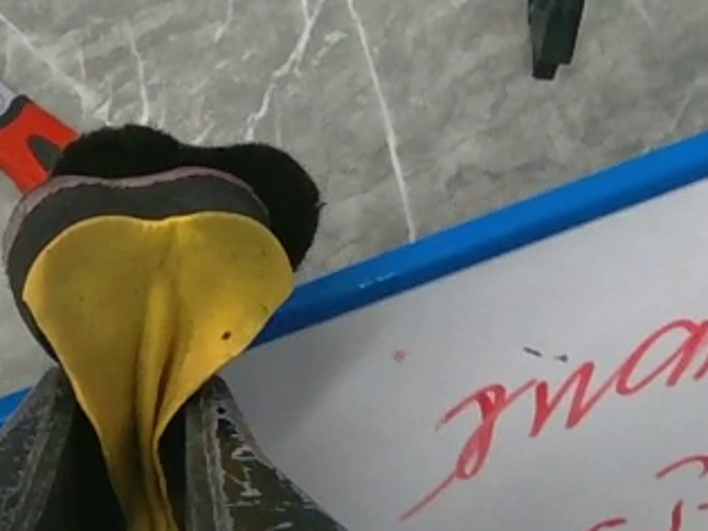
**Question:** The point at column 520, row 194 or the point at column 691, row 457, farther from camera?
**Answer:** point at column 520, row 194

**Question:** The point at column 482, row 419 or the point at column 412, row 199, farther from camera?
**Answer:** point at column 412, row 199

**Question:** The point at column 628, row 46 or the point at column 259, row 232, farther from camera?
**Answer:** point at column 628, row 46

